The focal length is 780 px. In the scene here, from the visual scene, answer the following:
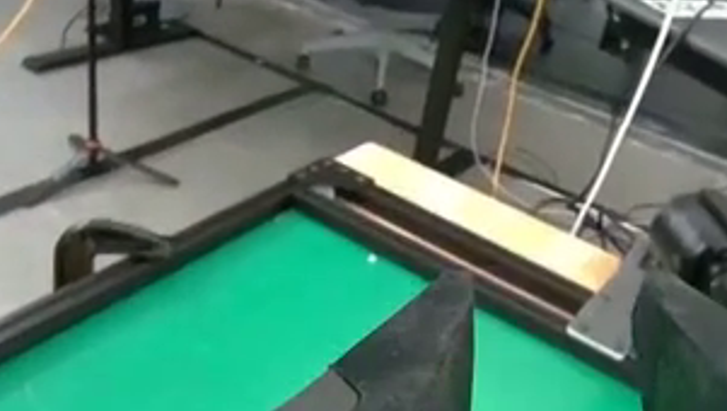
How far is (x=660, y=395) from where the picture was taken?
0.088 meters

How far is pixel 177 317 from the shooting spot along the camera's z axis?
597 mm

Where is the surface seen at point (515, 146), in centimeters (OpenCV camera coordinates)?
(61.2, -23.6, 307.5)

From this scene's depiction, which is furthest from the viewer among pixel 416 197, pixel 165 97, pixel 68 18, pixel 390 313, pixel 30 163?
pixel 68 18

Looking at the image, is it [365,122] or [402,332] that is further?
[365,122]

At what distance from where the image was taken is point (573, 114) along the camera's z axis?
3440 millimetres

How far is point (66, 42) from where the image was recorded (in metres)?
3.199

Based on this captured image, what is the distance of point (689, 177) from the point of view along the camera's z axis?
123.75 inches

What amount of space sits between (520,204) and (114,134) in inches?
53.71

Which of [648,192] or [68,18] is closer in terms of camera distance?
[648,192]

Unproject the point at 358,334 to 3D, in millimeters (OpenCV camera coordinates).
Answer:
(-2, 99, 609)

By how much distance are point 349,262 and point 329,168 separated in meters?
0.139

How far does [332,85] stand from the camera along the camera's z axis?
3.283m

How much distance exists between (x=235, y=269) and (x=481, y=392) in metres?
0.224

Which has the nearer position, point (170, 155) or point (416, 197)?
point (416, 197)

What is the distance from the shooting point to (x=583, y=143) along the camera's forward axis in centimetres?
321.7

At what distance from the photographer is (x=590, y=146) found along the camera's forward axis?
320.3cm

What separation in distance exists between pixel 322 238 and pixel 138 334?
0.193m

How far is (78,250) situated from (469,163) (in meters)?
2.338

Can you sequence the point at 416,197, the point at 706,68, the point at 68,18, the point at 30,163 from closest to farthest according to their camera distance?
the point at 416,197, the point at 706,68, the point at 30,163, the point at 68,18

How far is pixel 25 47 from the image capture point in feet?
10.257

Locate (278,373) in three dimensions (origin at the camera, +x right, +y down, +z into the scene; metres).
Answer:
(-0.057, 0.117, 0.562)

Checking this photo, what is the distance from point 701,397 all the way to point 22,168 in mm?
2532
